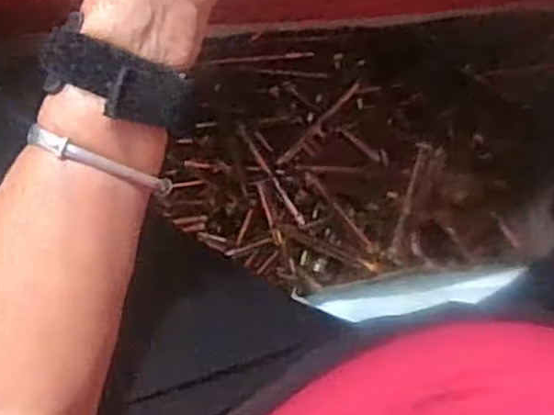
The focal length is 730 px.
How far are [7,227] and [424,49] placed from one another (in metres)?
0.609

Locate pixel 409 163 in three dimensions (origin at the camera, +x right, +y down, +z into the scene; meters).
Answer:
(0.109, -0.039, 0.717)

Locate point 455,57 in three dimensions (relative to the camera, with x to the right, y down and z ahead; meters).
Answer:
(0.166, -0.151, 0.814)

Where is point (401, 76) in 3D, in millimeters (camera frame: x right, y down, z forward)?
(116, -134, 813)

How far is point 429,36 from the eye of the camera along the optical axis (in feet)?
2.689

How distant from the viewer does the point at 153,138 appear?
319mm

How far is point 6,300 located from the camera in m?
0.290

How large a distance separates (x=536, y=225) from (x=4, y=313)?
0.634m

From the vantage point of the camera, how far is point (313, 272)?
2.265 ft

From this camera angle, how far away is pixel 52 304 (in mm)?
296

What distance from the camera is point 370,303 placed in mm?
519

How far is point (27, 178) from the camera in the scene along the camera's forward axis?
297mm

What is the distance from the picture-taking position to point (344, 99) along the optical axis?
699 mm

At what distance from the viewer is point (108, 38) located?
292 millimetres
